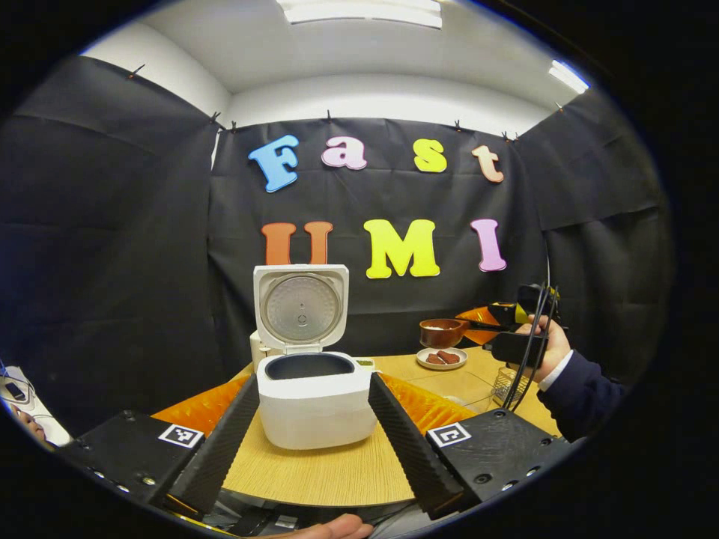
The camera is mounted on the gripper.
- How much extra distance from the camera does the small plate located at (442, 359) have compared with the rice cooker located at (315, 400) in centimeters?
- 51.6 centimeters
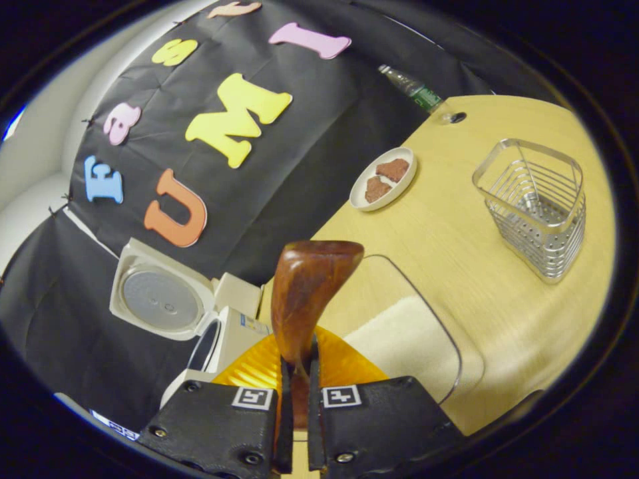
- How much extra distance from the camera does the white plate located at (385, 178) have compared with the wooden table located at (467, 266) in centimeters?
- 30.9 centimeters
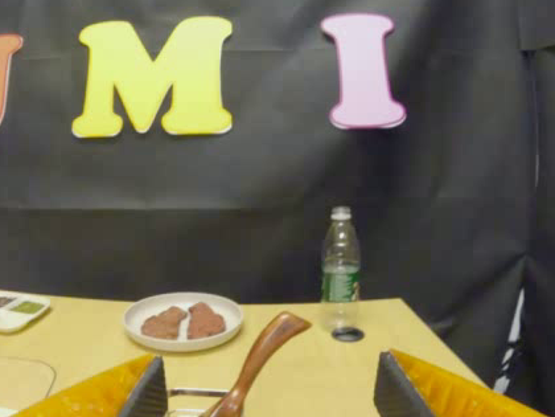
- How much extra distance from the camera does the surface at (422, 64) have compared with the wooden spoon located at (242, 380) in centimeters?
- 54.0 centimeters
